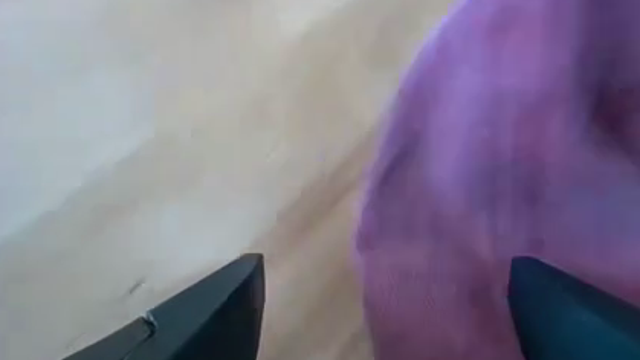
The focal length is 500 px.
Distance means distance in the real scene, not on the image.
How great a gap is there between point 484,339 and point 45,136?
4.51 inches

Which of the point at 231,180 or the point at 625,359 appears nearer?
the point at 625,359

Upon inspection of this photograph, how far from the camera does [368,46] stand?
163mm

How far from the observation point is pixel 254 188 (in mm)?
133

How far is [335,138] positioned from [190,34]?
49 mm

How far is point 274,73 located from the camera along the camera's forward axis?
144 mm

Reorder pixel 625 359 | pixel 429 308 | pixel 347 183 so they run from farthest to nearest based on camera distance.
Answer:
pixel 347 183 → pixel 429 308 → pixel 625 359

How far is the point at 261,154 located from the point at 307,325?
4.7 centimetres

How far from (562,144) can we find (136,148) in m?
0.108

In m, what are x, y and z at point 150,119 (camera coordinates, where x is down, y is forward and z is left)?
(-0.015, 0.124, 0.041)

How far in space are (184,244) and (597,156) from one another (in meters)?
0.109

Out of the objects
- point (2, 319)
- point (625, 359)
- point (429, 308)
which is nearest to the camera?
point (625, 359)

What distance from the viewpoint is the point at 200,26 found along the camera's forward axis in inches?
5.35

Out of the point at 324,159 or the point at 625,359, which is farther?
the point at 324,159

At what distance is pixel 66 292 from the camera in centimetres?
10.7

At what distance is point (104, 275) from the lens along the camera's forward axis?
4.38 inches

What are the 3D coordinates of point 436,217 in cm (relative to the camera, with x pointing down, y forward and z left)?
(1.0, 12.9, -3.1)

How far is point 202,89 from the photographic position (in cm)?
13.2

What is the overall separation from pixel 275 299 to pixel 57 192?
56 millimetres

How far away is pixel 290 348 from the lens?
0.417ft

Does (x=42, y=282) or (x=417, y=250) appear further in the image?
(x=417, y=250)

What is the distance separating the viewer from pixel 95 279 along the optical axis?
11.0cm

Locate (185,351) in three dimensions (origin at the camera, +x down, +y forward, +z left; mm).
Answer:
(23, 67, 18)
